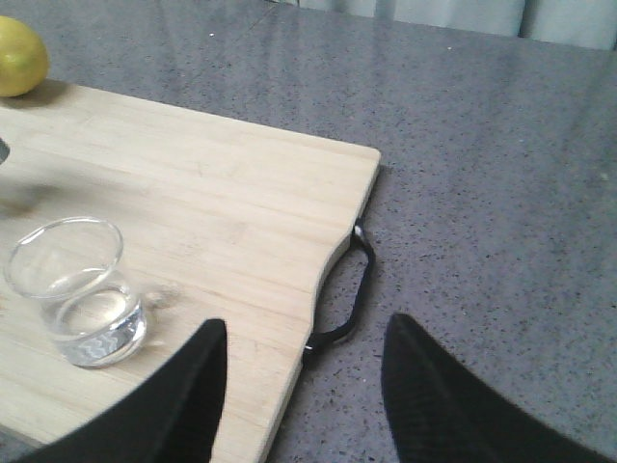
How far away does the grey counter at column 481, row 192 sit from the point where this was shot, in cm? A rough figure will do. Roughly 36 cm from the viewpoint.
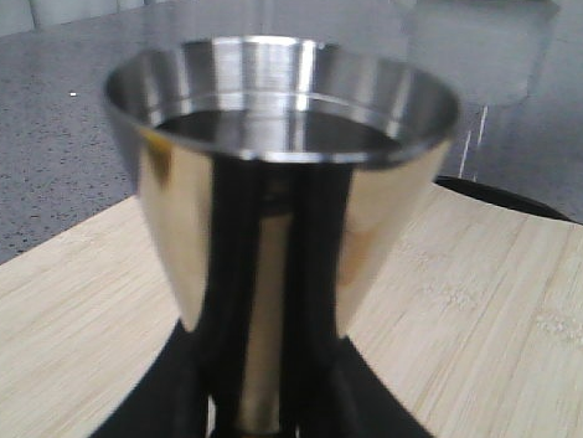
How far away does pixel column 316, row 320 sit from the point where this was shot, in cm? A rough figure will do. Roughly 8 cm from the viewpoint.
